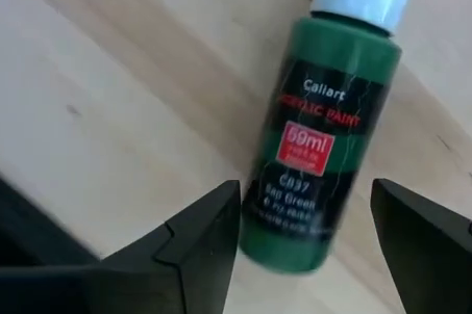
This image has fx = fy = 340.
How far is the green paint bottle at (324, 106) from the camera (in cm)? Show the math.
True span: about 3.0 cm
Edge pixels: (275, 92), (375, 121)
Span in the image = sqrt((375 - 275)^2 + (121 - 92)^2) = 104 px
Distance from the camera = focal length * true span / span in the image = 340 * 3.0 / 104 = 9.8 cm
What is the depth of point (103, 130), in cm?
13.2
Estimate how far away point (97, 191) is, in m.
0.138
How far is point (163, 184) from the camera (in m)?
0.136
